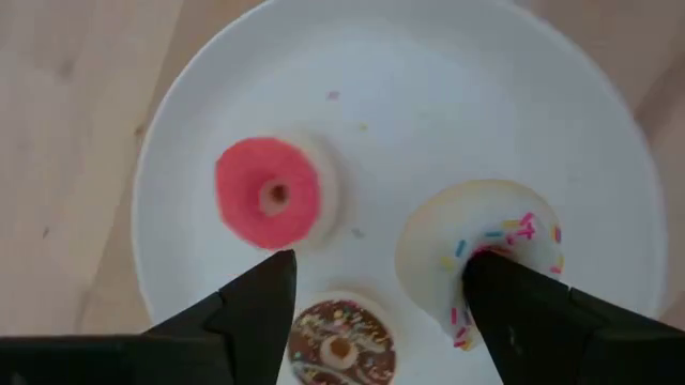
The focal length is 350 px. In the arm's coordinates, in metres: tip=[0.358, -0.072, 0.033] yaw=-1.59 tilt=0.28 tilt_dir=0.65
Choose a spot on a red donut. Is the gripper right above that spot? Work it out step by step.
Red donut: at (270, 195)
Going straight down, the gripper lands at: (385, 228)
Offset right in the image ≈ -0.045 m
Offset up in the image ≈ 0.016 m
Image right, in the arm's axes = (cos(yaw), sin(yaw)) = (cos(-1.59), sin(-1.59)) = (-0.019, -1.000)
Image up, in the arm's axes = (-sin(yaw), cos(yaw)) = (1.000, -0.019)
Move = offset right × image right + offset up × image up = -0.045 × (-0.019, -1.000) + 0.016 × (1.000, -0.019) = (0.017, 0.045) m
Goal = tip + move = (0.358, -0.072) + (0.017, 0.045) = (0.375, -0.027) m
Distance to move = √(0.017² + 0.045²) = 0.048 m
Lined up (within 0.02 m)? 0.048 ≥ 0.02, so no
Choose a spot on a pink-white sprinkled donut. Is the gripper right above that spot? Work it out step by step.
Pink-white sprinkled donut: at (434, 241)
Going straight down, the gripper lands at: (385, 228)
Offset right in the image ≈ 0.018 m
Offset up in the image ≈ 0.003 m
Image right, in the arm's axes = (cos(yaw), sin(yaw)) = (cos(-1.59), sin(-1.59)) = (-0.019, -1.000)
Image up, in the arm's axes = (-sin(yaw), cos(yaw)) = (1.000, -0.019)
Move = offset right × image right + offset up × image up = 0.018 × (-0.019, -1.000) + 0.003 × (1.000, -0.019) = (0.003, -0.018) m
Goal = tip + move = (0.358, -0.072) + (0.003, -0.018) = (0.361, -0.090) m
Distance to move = √(0.003² + (-0.018)²) = 0.018 m
Lined up (within 0.02 m)? 0.018 < 0.02, so yes
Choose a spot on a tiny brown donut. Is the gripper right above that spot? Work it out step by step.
Tiny brown donut: at (340, 340)
Going straight down, the gripper lands at: (385, 228)
Offset right in the image ≈ -0.018 m
Offset up in the image ≈ -0.046 m
Image right, in the arm's axes = (cos(yaw), sin(yaw)) = (cos(-1.59), sin(-1.59)) = (-0.019, -1.000)
Image up, in the arm's axes = (-sin(yaw), cos(yaw)) = (1.000, -0.019)
Move = offset right × image right + offset up × image up = -0.018 × (-0.019, -1.000) + (-0.046) × (1.000, -0.019) = (-0.046, 0.019) m
Goal = tip + move = (0.358, -0.072) + (-0.046, 0.019) = (0.312, -0.053) m
Distance to move = √((-0.046)² + 0.019²) = 0.050 m
Lined up (within 0.02 m)? 0.050 ≥ 0.02, so no
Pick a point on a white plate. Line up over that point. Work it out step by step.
White plate: at (599, 160)
Going straight down, the gripper lands at: (385, 228)
Offset right in the image ≈ 0.075 m
Offset up in the image ≈ 0.030 m
Image right, in the arm's axes = (cos(yaw), sin(yaw)) = (cos(-1.59), sin(-1.59)) = (-0.019, -1.000)
Image up, in the arm's axes = (-sin(yaw), cos(yaw)) = (1.000, -0.019)
Move = offset right × image right + offset up × image up = 0.075 × (-0.019, -1.000) + 0.030 × (1.000, -0.019) = (0.029, -0.076) m
Goal = tip + move = (0.358, -0.072) + (0.029, -0.076) = (0.387, -0.148) m
Distance to move = √(0.029² + (-0.076)²) = 0.081 m
Lined up to begin with (within 0.02 m)? 0.081 ≥ 0.02, so no
